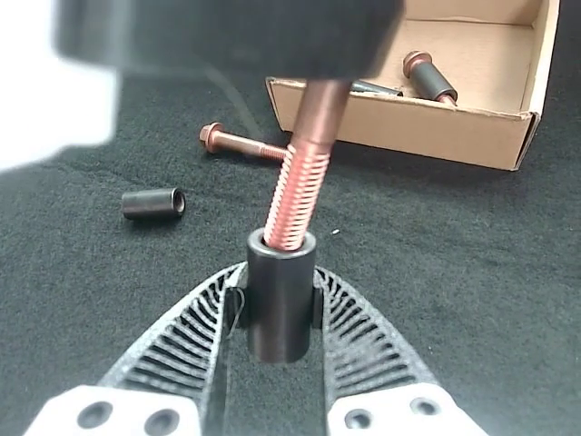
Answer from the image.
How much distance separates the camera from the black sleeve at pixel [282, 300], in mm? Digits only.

114

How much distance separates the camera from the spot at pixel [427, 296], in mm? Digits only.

202

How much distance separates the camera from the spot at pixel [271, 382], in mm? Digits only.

188

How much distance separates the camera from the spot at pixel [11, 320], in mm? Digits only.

237

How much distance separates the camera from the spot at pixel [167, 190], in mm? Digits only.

255

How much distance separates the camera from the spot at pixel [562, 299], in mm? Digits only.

190

